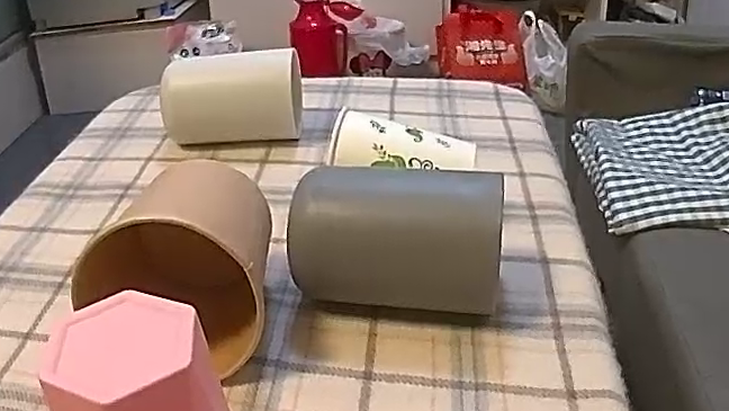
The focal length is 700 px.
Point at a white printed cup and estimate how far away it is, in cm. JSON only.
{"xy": [403, 145], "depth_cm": 38.6}
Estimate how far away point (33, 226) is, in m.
0.446
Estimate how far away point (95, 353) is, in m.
0.198
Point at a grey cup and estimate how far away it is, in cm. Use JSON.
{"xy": [397, 252], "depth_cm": 32.2}
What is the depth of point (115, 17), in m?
1.888
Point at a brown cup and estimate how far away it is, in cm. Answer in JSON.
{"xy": [183, 275], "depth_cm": 37.9}
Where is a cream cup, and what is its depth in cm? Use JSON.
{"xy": [231, 97], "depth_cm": 49.7}
